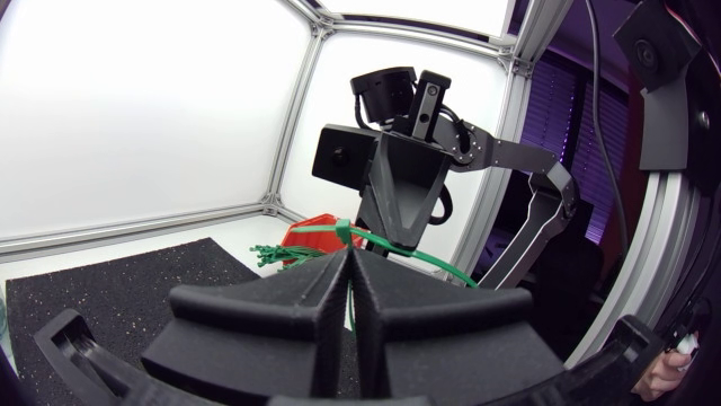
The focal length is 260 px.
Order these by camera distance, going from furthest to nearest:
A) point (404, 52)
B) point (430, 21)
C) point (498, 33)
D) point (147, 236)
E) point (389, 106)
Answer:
1. point (404, 52)
2. point (430, 21)
3. point (498, 33)
4. point (147, 236)
5. point (389, 106)

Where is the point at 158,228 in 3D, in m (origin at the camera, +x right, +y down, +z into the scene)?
(-0.511, 0.119, 0.535)

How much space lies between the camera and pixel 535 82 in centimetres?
188.2

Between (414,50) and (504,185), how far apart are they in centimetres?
51.5

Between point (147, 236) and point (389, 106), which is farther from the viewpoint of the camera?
point (147, 236)

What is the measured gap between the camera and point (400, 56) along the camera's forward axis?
76.8cm

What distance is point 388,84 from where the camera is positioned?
0.786ft

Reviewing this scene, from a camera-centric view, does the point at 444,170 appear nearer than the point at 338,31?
Yes

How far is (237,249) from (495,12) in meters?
0.926

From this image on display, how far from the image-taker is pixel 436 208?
0.748m

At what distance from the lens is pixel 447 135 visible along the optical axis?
0.244 m

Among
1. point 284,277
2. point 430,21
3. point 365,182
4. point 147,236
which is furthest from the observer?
point 430,21

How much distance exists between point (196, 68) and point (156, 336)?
0.612 metres

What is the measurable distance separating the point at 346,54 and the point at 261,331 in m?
0.947

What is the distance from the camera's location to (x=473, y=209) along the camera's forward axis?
671mm

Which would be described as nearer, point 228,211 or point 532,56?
point 532,56

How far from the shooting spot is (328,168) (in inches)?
8.16

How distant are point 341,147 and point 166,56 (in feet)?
1.845

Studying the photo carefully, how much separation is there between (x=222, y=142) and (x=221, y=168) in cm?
8.5

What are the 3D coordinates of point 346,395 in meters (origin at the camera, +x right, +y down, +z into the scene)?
(-0.005, 0.318, 0.288)

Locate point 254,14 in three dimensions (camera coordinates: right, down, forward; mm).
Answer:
(-289, -511, 607)

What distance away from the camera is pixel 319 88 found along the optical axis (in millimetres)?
894

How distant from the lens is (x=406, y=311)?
0.039 m
